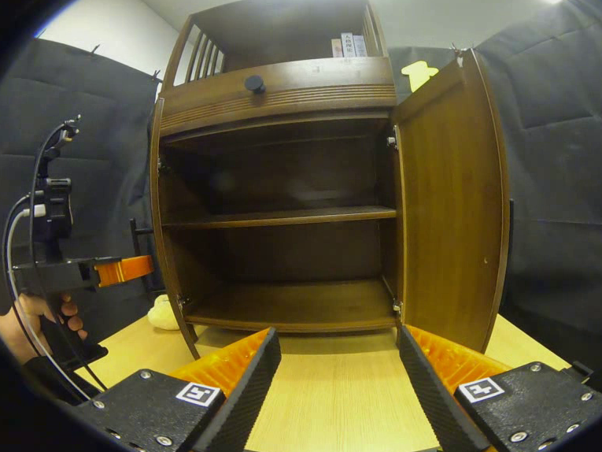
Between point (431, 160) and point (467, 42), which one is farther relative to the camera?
point (467, 42)

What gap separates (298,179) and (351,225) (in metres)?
0.248

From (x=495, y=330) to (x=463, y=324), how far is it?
0.418m

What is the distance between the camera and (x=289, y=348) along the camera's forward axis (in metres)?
0.585

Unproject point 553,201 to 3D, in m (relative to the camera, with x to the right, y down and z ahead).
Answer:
(0.813, -0.084, 0.509)

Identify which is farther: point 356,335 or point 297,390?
point 356,335

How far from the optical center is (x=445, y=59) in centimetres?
97.0

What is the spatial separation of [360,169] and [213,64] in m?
0.697

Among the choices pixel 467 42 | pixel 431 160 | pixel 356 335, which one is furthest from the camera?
pixel 467 42

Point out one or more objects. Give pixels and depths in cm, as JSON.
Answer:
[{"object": "light wooden table", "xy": [336, 408], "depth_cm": 34.9}, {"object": "wooden shoe cabinet", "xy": [273, 93], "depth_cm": 44.1}]

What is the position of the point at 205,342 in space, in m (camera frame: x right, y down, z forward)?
(-0.282, 0.371, 0.616)

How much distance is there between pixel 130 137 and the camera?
3.167 ft

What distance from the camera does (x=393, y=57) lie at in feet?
3.499

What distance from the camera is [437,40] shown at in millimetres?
960

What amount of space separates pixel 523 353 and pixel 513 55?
1.211 meters

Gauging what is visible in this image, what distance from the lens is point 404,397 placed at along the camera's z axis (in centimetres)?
34.5

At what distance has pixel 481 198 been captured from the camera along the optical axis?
21.0 cm

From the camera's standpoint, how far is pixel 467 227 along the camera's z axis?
0.244 m
